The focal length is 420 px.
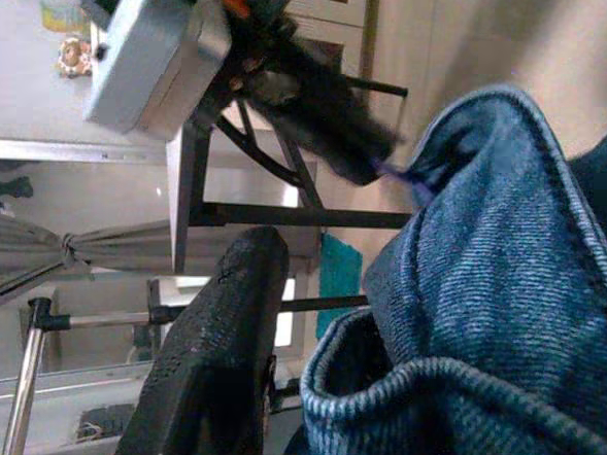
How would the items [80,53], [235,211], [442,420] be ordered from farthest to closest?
[80,53] → [235,211] → [442,420]

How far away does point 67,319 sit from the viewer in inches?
28.67

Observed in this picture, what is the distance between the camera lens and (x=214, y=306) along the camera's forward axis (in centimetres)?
6.7

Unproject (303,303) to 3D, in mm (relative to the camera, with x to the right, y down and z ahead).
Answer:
(0, 141, 786)

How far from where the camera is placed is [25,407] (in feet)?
2.049

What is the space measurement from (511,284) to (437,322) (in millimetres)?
14

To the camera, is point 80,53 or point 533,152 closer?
point 533,152

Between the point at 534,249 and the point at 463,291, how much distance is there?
0.014 meters

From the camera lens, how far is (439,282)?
0.077 metres

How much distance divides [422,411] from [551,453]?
0.017m

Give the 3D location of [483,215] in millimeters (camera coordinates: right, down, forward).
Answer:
(35, -2, 79)

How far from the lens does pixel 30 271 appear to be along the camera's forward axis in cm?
128.5

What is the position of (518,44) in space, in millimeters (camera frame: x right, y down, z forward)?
(431, -366, 812)

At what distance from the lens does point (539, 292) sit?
66mm

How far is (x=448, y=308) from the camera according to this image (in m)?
0.072

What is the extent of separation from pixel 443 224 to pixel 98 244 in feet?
4.635

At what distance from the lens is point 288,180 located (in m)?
0.760

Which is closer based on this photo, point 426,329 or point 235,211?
point 426,329

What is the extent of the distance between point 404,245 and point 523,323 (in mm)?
29

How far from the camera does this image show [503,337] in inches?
2.57

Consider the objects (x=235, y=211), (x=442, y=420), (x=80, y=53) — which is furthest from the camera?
(x=80, y=53)

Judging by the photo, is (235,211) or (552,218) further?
(235,211)
